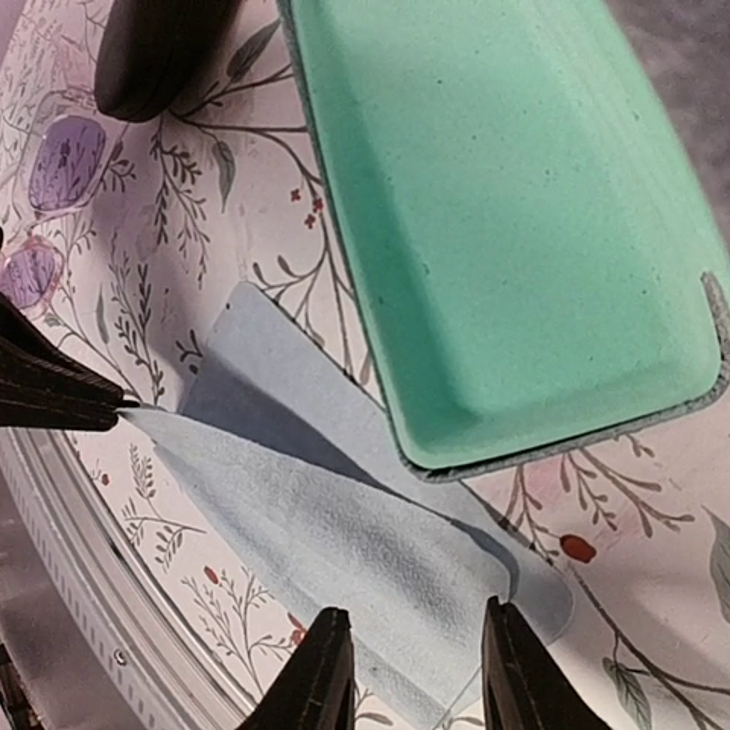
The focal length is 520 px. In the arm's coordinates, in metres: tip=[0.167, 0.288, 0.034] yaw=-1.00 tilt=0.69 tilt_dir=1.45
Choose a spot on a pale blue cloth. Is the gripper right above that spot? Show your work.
Pale blue cloth: at (297, 478)
Spot straight below the gripper: (475, 578)
Error right in the image ≈ -0.053 m
Error up in the image ≈ 0.019 m
Image right, in the arm's axes = (cos(yaw), sin(yaw)) = (cos(-1.00), sin(-1.00)) = (0.540, -0.841)
Image up, in the arm's axes = (-sin(yaw), cos(yaw)) = (0.841, 0.540)
Move = error right × image right + error up × image up = -0.053 × (0.540, -0.841) + 0.019 × (0.841, 0.540) = (-0.013, 0.055) m
Goal = tip + move = (0.167, 0.288) + (-0.013, 0.055) = (0.154, 0.343) m
Distance to move = √((-0.013)² + 0.055²) = 0.057 m
Lined up (within 0.02 m)? 0.057 ≥ 0.02, so no
